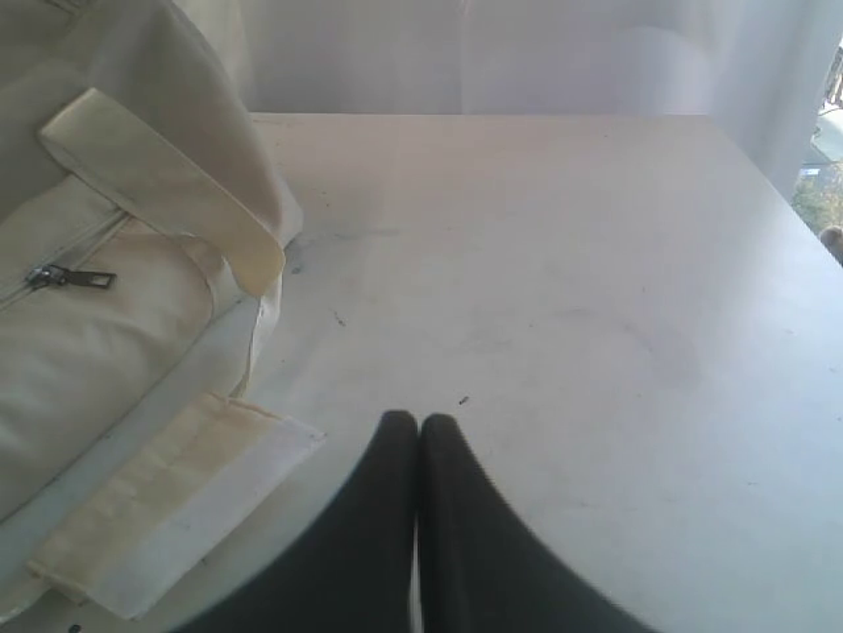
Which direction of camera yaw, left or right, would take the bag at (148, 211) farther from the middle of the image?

right

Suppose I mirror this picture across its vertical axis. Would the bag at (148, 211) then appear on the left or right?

right

